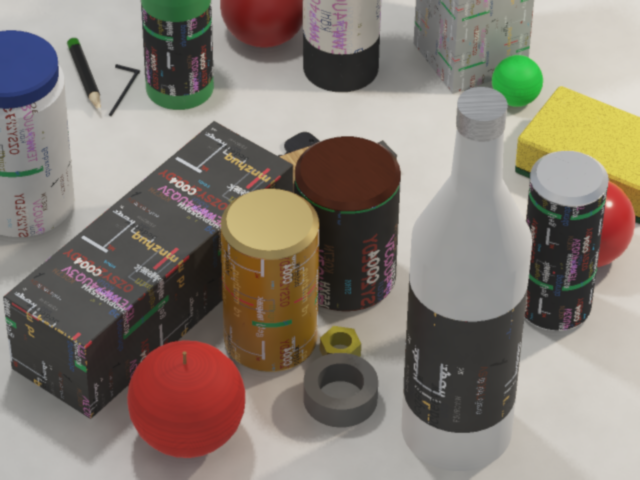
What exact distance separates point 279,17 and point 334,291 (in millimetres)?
276

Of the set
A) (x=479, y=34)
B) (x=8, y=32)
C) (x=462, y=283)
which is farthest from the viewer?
(x=479, y=34)

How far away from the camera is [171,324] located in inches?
67.09

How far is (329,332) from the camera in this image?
5.620 feet

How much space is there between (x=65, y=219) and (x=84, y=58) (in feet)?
0.56

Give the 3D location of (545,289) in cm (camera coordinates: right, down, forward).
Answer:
(15.7, 3.4, 170.2)

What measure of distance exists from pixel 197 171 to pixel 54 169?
0.346 ft

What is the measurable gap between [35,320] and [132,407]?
0.295ft

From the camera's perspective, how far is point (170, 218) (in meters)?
1.70

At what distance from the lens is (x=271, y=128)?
187.8 centimetres

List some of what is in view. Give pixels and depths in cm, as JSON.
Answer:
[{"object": "can", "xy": [352, 218], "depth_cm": 167.3}, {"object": "bottle", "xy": [466, 301], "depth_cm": 152.5}]

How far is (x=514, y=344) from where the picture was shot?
62.07 inches

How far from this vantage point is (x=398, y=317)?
1.74 m

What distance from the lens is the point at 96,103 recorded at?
74.20 inches

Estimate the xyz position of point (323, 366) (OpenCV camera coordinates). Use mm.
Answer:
(2, 87, 1684)

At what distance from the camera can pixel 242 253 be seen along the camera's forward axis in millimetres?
1622

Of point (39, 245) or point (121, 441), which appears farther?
point (39, 245)

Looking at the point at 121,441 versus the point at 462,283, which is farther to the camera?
the point at 121,441
